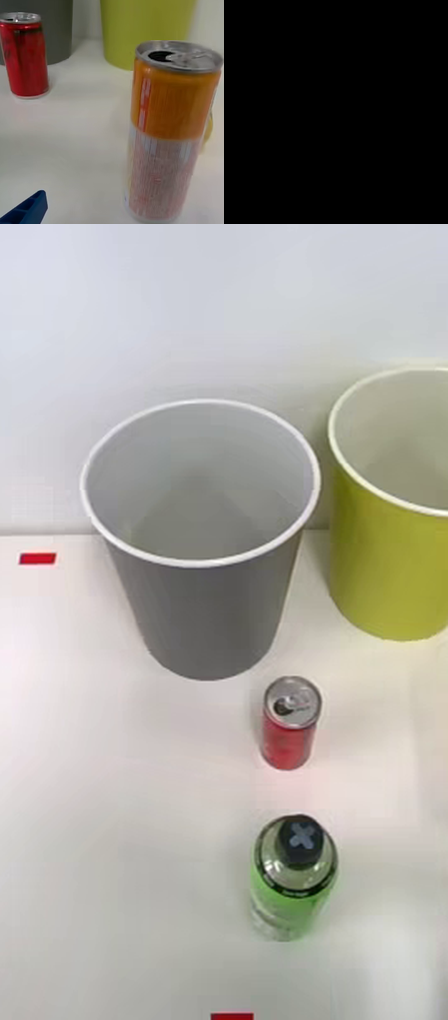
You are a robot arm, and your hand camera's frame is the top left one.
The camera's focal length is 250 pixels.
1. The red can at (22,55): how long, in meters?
0.111 m.
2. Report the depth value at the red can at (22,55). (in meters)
0.314 m.
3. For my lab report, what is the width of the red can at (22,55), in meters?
0.053 m.
